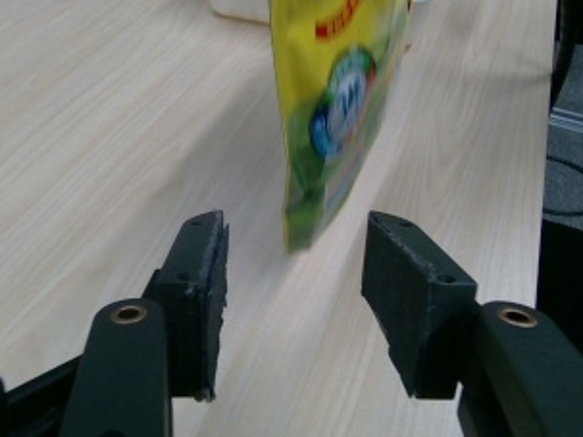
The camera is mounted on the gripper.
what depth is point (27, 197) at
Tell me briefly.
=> 27.7 centimeters or so.
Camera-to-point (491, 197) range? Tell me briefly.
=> Point (491, 197) sits about 30.0 centimeters away.
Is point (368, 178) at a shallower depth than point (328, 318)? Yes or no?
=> no
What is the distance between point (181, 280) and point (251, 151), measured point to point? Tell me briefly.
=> Straight line: 24.8 centimeters.
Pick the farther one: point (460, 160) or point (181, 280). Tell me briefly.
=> Point (460, 160) is deeper.
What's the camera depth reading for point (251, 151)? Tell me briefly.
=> Maybe 31.5 centimeters.
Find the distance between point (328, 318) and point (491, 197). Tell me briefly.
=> Around 15.1 centimeters, point to point.
